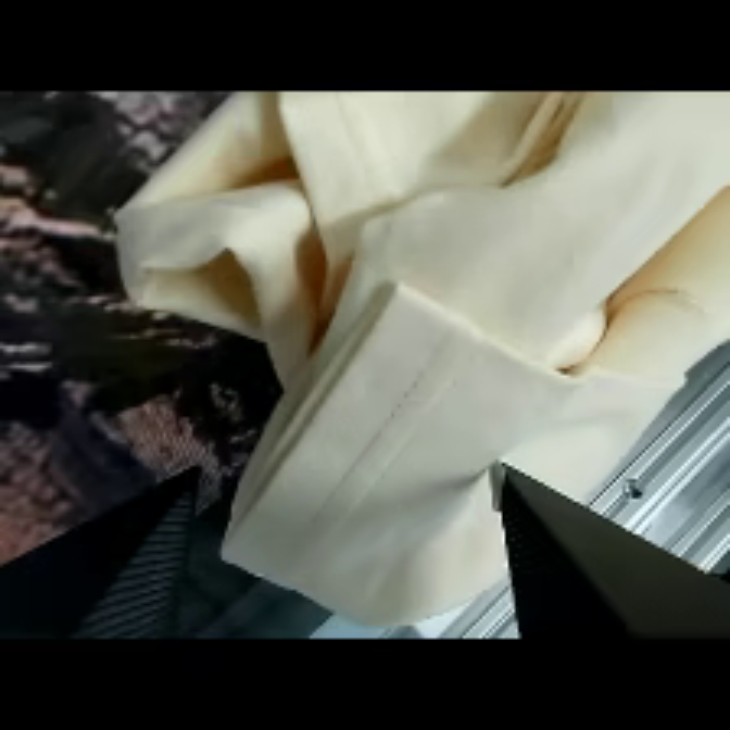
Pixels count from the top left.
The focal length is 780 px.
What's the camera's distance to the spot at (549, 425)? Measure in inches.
around 6.7 in
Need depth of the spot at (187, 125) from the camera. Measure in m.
around 0.160 m
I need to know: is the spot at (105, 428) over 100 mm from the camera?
yes
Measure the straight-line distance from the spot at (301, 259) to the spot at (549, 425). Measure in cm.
around 6.5 cm
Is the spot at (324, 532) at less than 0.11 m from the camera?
no
